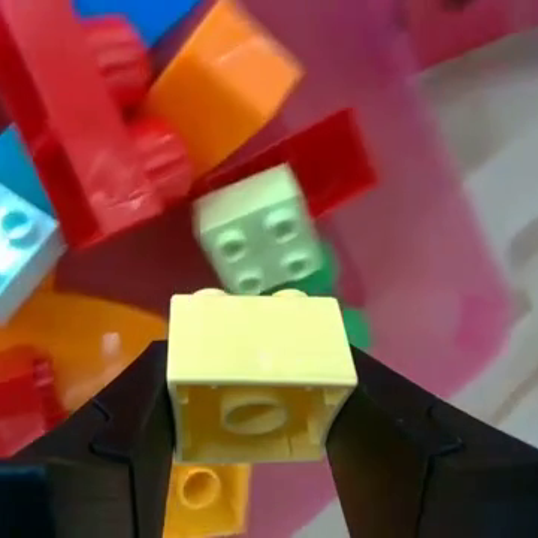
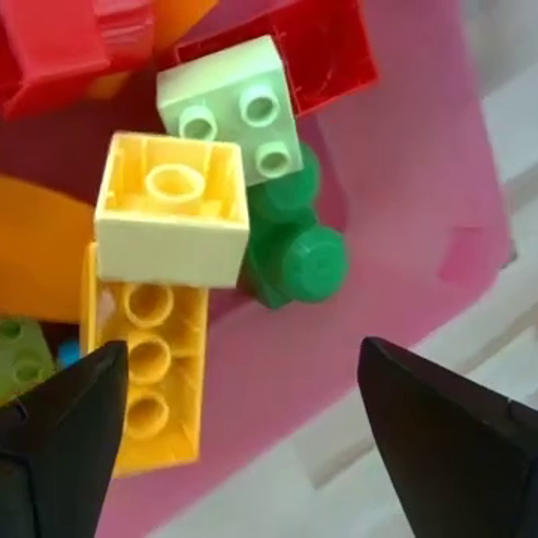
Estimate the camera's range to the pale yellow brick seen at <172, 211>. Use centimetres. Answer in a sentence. The picture puts the pale yellow brick seen at <172, 211> at a depth of 10.5 cm.
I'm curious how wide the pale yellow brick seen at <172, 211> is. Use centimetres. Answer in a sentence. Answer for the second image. For the pale yellow brick seen at <172, 211>, the width is 3.2 cm.
